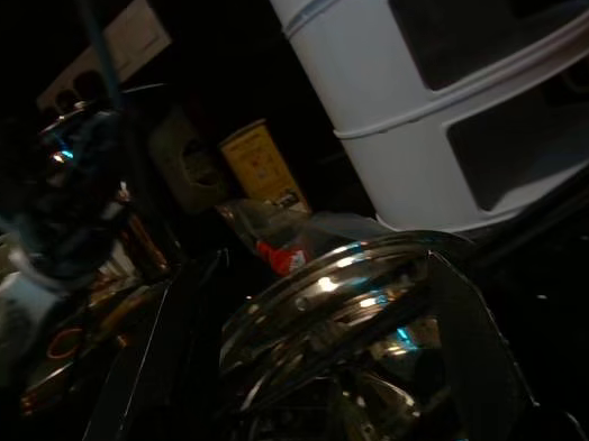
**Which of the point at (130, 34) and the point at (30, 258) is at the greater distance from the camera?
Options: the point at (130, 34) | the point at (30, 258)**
the point at (130, 34)

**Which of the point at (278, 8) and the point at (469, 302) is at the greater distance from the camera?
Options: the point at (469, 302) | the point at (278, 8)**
the point at (278, 8)

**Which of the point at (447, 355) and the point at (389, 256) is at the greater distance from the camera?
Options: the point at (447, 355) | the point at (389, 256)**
the point at (389, 256)

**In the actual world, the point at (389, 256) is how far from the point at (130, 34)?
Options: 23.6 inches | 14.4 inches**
23.6 inches

